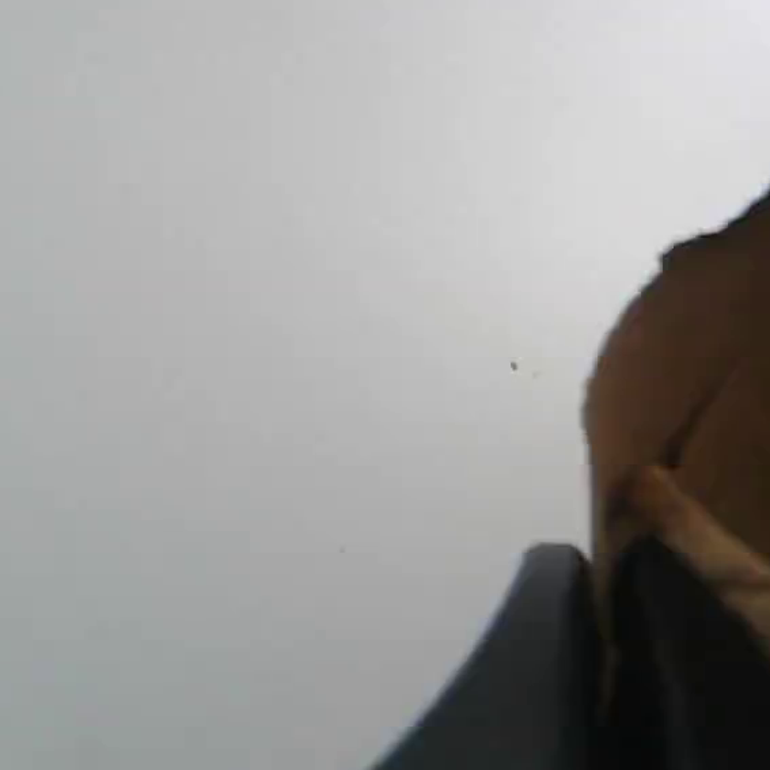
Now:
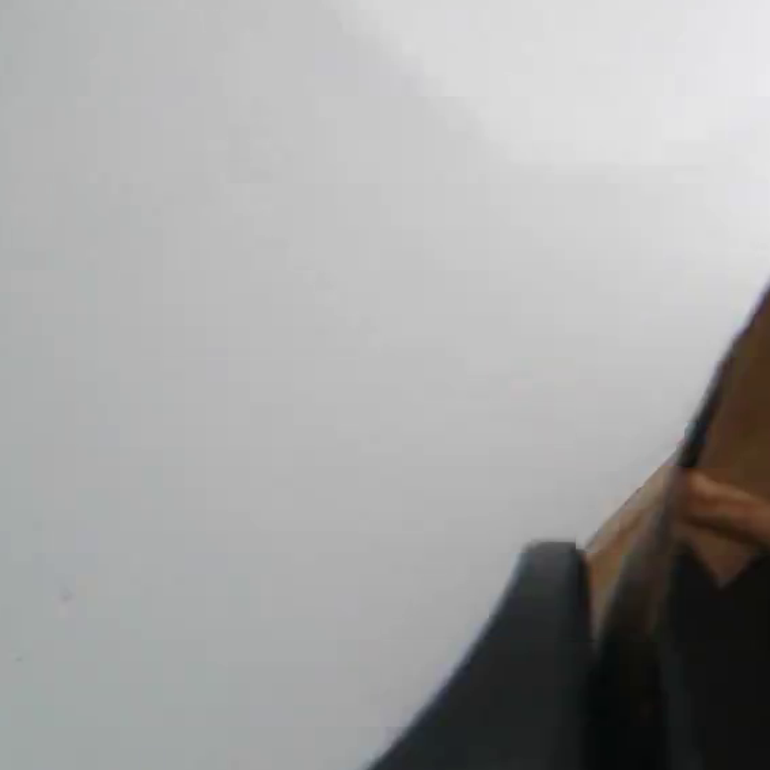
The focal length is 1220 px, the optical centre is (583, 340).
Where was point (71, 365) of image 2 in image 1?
out of view
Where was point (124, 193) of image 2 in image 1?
out of view
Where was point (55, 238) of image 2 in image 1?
out of view
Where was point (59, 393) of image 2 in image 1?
out of view
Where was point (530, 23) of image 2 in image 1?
out of view
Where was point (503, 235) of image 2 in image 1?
out of view
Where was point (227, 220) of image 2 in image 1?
out of view
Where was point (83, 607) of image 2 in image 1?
out of view
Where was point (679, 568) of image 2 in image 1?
on the gripper
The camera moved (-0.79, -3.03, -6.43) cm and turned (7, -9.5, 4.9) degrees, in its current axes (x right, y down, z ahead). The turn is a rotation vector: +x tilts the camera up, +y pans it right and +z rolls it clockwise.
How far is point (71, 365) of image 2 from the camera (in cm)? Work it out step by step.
Same point in image 1: out of view, so can't triangulate
Estimated depth ~ 36.7 cm
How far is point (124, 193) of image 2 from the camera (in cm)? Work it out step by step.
Same point in image 1: out of view, so can't triangulate
Estimated depth ~ 38.5 cm
